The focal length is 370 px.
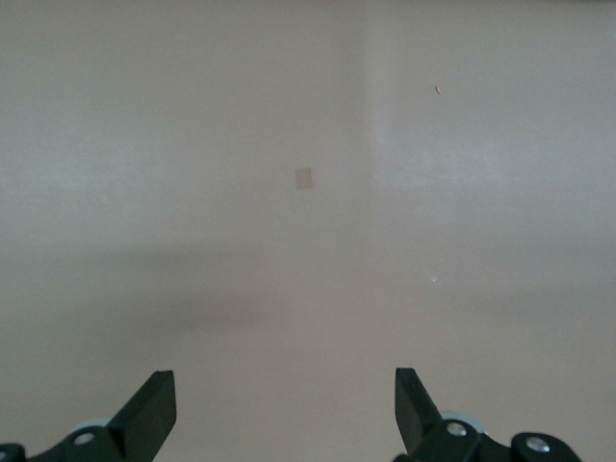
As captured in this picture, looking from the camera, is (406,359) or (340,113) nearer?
(340,113)

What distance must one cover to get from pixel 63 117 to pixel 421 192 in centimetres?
53.0

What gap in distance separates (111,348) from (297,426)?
12.30 inches

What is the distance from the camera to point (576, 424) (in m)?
0.588

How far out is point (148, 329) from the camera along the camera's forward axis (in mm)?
564

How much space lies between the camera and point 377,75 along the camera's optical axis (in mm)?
532

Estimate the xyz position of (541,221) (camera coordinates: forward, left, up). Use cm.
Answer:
(55.6, -34.6, 2.0)

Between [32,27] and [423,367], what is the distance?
75.2 centimetres

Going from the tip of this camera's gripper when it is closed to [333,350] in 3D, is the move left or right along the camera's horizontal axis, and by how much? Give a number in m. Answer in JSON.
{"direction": "right", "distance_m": 0.045}

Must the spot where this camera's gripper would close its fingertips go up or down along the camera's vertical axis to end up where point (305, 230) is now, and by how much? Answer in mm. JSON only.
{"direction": "up", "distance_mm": 69}

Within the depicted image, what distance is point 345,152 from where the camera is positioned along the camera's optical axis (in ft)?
1.780

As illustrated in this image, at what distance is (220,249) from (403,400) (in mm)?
451

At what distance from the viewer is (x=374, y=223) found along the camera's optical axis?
0.553m

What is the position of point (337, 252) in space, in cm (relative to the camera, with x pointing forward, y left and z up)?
(55.7, -3.9, -2.6)

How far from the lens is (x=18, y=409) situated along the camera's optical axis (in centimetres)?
57.1

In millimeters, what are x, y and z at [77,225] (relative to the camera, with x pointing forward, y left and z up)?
(547, 345, 14)

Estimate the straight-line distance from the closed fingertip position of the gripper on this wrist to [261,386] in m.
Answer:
0.450

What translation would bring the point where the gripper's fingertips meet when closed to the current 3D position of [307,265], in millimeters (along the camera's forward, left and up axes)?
(393, -5, 18)

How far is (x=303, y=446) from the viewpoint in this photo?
0.586 m

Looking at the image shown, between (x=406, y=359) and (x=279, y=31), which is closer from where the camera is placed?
(x=279, y=31)

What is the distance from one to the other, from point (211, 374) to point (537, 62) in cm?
67.1

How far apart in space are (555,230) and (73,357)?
758 millimetres

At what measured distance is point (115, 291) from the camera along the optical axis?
0.557m

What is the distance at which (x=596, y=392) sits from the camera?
0.584 metres
